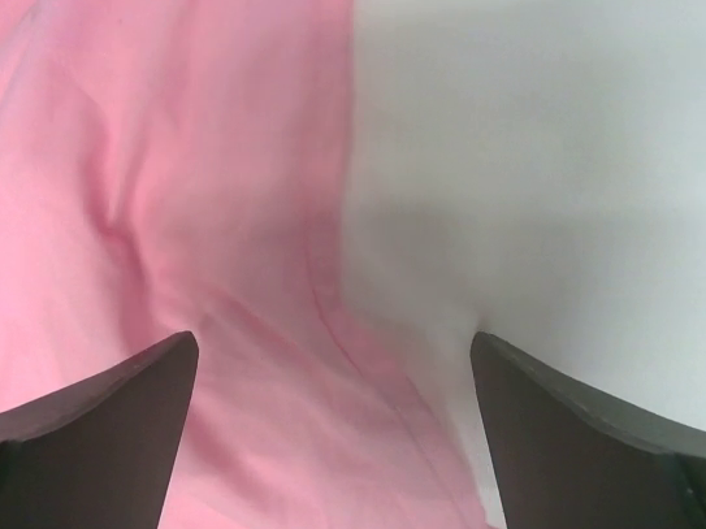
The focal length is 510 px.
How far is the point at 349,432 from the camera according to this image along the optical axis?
0.154m

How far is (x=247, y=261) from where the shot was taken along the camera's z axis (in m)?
0.163

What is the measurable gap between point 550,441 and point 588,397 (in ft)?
0.048

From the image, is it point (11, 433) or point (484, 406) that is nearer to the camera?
point (11, 433)

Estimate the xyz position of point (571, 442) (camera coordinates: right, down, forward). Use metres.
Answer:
(0.038, 0.031, 0.087)

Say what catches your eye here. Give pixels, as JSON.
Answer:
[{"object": "pillowcase", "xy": [151, 160]}]

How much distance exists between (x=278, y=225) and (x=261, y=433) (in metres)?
0.067

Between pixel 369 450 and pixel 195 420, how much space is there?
0.192ft

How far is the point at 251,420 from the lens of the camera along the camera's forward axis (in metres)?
0.160

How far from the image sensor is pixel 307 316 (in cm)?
16.1

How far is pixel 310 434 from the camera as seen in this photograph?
0.156 m

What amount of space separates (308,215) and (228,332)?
0.154 ft

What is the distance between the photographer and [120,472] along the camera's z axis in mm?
94

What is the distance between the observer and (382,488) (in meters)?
0.152

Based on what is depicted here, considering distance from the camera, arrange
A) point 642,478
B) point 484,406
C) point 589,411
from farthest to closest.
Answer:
point 484,406 > point 589,411 > point 642,478

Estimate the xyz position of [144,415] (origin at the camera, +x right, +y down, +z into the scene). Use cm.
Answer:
(-4.5, 3.3, 10.6)

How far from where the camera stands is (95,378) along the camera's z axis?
10.1 cm

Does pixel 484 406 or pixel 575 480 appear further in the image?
pixel 484 406
